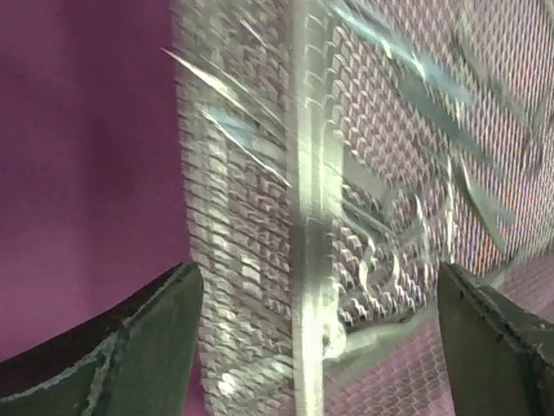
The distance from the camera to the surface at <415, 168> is 267 mm.
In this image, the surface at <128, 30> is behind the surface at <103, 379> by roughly 83 mm.
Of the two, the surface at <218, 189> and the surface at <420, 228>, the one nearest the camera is the surface at <218, 189>.
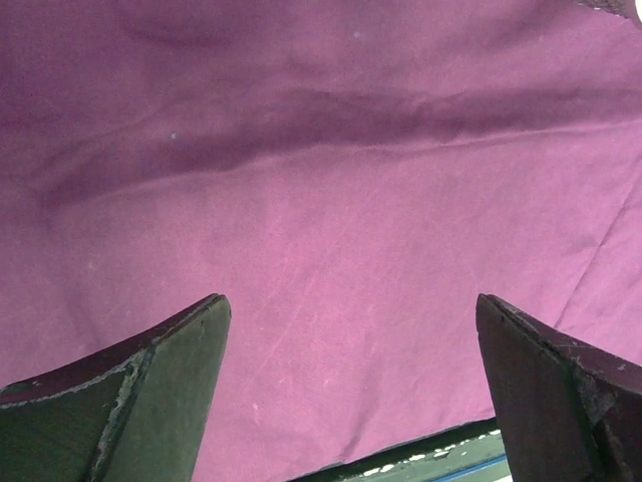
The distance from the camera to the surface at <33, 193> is 155 mm.
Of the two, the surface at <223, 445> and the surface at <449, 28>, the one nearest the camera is the surface at <449, 28>.
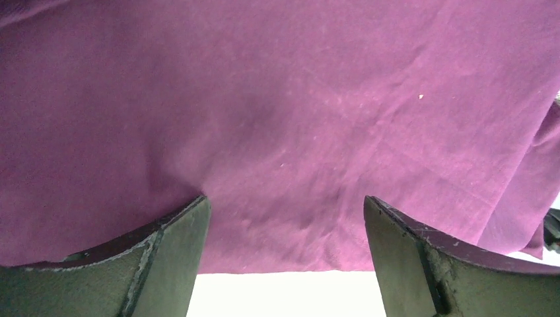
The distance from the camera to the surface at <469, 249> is 77 mm.
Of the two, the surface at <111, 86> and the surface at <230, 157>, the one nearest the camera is the surface at <111, 86>.
